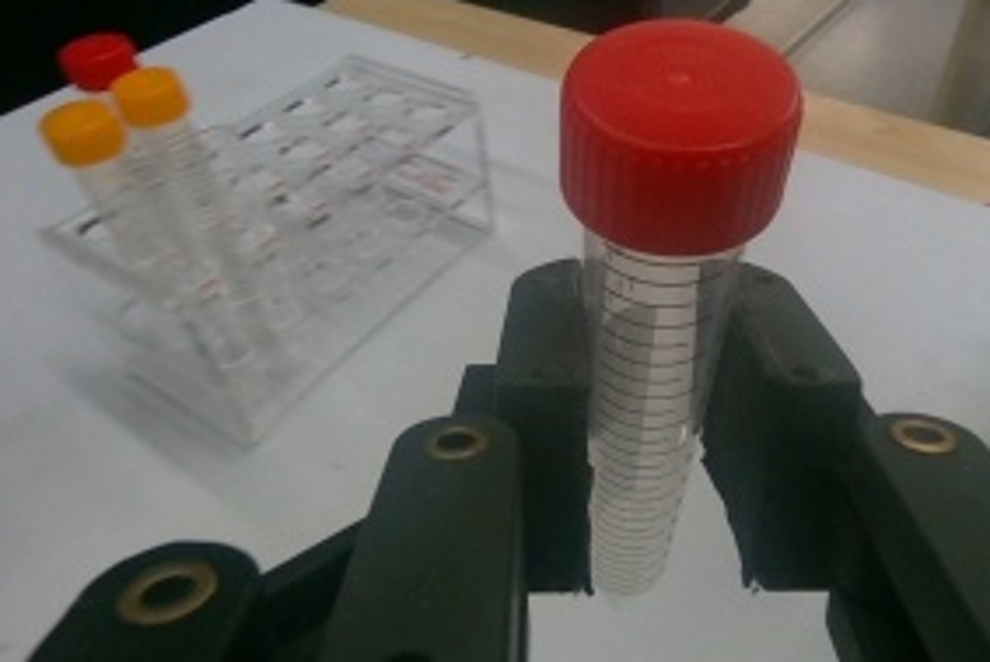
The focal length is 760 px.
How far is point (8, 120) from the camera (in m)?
0.47
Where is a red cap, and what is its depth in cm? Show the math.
Pixel: (680, 96)
Edge pixels: (561, 138), (795, 138)
Size in pixels = 795 − 561 = 234 px
Real size ≈ 2.0 cm
Distance from the camera = focal length × real size / size in pixels = 760 × 2.0 / 234 = 6.5 cm
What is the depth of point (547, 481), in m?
0.08
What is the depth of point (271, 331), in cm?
28.3
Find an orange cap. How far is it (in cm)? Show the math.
Pixel: (82, 134)
Edge pixels: (68, 102), (98, 162)
Size in pixels = √((98 − 68)² + (162 − 102)²) = 67 px
Real size ≈ 2.0 cm
Distance from the camera = focal length × real size / size in pixels = 760 × 2.0 / 67 = 22.7 cm
